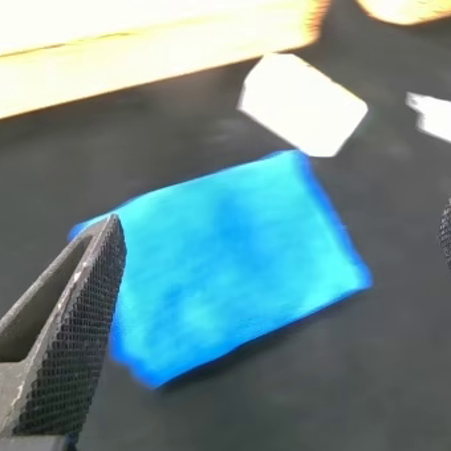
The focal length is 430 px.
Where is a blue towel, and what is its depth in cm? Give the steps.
Location: (243, 259)
Opposite edges: (179, 184), (252, 338)
Size in pixels = sqrt((252 - 179)**2 + (338 - 184)**2) = 170 px
Actual size ~ 11.2 cm
Distance = focal length * actual size / size in pixels = 430 * 11.2 / 170 = 28.3 cm
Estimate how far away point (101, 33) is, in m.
0.292
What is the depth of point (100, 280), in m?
0.106
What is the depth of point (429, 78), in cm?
43.3
